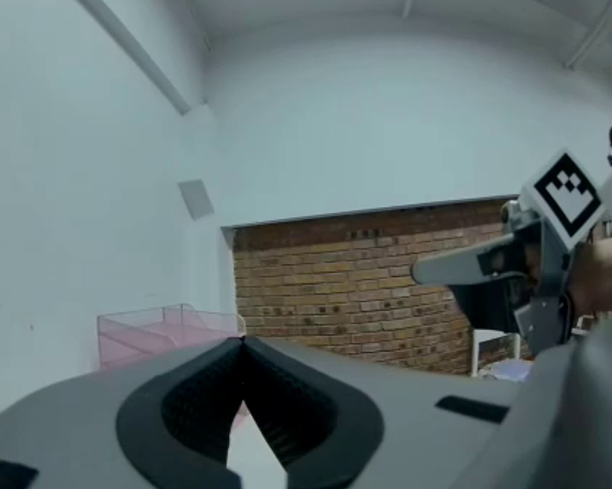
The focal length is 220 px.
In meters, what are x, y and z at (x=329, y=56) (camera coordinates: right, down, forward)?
(0.242, -1.286, 1.273)

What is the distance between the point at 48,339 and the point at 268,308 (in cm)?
104.7

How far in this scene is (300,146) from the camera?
1.187m

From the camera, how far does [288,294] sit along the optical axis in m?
1.251

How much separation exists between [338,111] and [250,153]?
22.98 inches

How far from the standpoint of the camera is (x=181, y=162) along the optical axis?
3.252 ft

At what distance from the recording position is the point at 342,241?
128.9 centimetres

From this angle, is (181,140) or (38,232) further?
(181,140)

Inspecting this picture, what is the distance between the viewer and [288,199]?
116.0 centimetres

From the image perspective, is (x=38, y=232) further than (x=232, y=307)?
No

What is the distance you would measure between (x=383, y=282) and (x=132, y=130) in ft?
4.733

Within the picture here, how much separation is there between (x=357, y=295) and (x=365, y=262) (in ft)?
0.631

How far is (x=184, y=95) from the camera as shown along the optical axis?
952 millimetres

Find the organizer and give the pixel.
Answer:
[158,332]

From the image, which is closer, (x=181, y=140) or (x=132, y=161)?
(x=132, y=161)

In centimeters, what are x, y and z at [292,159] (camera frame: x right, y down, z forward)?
(-5.9, -46.9, 117.9)

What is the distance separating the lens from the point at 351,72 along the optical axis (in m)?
1.254

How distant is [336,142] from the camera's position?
46.99 inches
